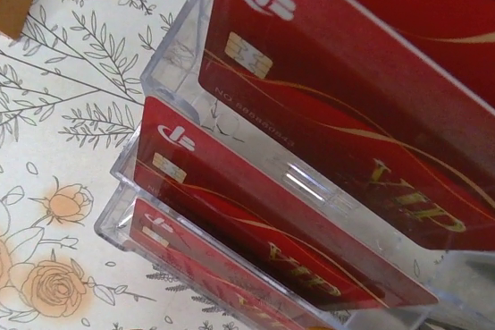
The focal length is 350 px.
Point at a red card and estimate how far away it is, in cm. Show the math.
Pixel: (186, 167)
Edges: (140, 136), (388, 306)
Size in pixels = √((388 - 140)² + (306 - 136)²) = 301 px
True size ≈ 8.6 cm
Depth = focal length × true size / size in pixels = 350 × 8.6 / 301 = 10.0 cm
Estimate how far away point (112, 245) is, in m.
0.153
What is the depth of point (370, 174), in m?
0.088
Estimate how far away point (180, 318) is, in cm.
15.8
